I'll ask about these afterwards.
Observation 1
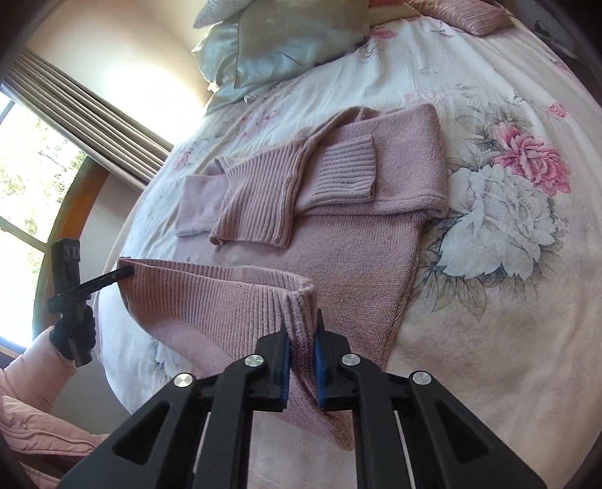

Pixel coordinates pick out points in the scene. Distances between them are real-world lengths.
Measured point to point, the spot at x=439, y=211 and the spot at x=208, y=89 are 1967 millimeters apart.
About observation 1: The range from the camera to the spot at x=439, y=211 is 191 millimeters.
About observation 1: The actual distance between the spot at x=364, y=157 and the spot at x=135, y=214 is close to 795 millimeters.
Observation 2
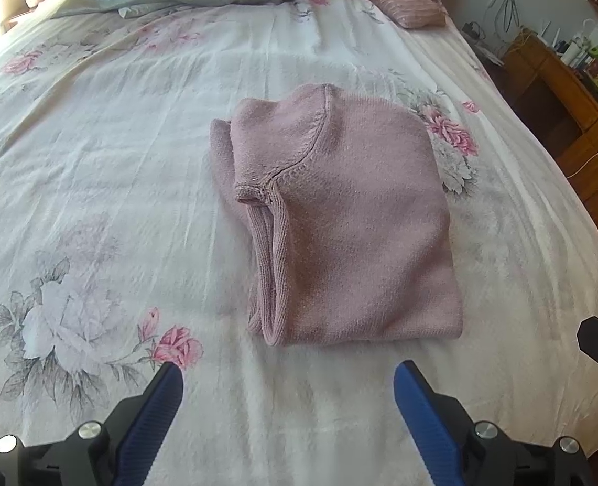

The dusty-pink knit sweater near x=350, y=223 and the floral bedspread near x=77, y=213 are 292 millimeters apart.
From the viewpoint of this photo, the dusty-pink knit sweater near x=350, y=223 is 297 millimeters away.
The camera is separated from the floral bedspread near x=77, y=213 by 296 millimeters.
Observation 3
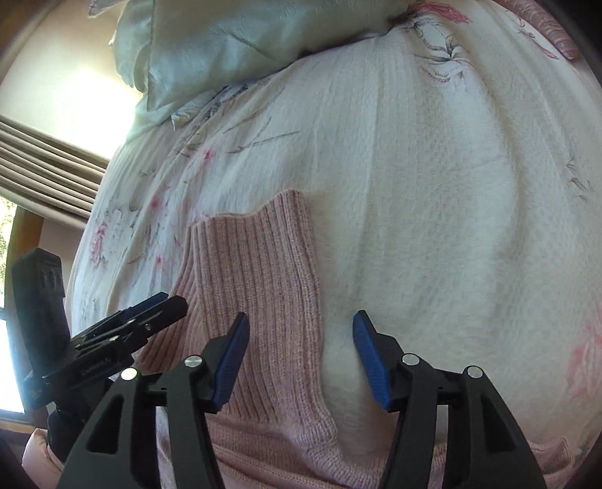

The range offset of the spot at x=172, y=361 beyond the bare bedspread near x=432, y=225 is 35 millimeters.
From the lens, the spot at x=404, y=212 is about 124 millimeters away.
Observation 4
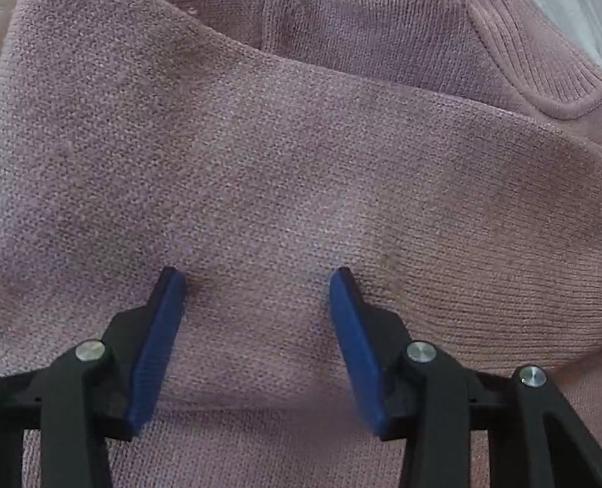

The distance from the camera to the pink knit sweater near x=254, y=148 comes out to 132 millimeters.
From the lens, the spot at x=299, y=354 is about 125 millimeters away.
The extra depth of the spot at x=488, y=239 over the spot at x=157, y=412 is 38 millimeters.
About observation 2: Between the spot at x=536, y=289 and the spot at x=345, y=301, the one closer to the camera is the spot at x=345, y=301.
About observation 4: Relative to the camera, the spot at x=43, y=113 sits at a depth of 98 millimeters.
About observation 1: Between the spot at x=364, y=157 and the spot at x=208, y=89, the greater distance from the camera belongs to the spot at x=208, y=89.
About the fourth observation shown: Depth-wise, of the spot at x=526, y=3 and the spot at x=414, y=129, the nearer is the spot at x=414, y=129.
